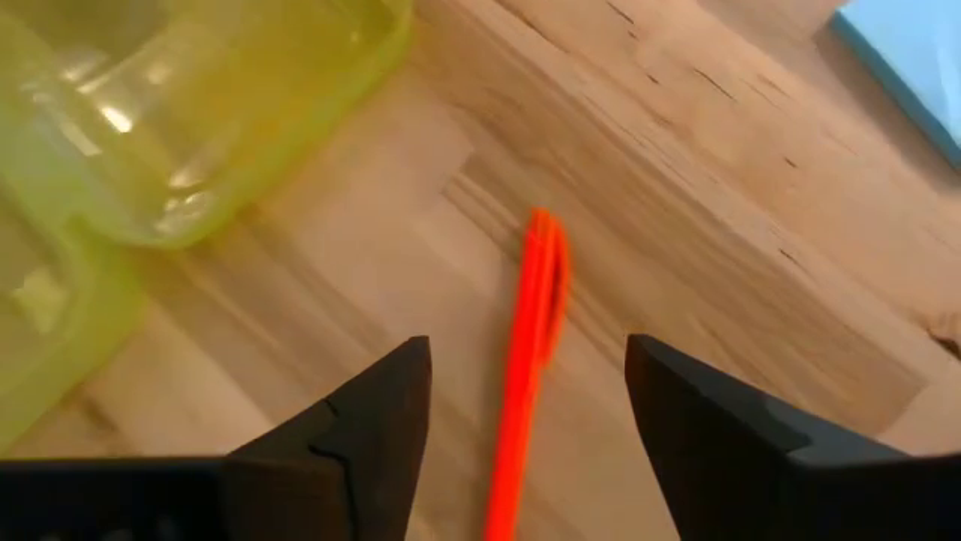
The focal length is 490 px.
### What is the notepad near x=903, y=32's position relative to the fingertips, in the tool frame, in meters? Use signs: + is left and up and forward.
-0.131, +0.074, +0.089

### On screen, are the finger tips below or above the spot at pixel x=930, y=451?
above

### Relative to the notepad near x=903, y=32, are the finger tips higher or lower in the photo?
lower

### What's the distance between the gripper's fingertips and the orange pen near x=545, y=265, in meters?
0.066

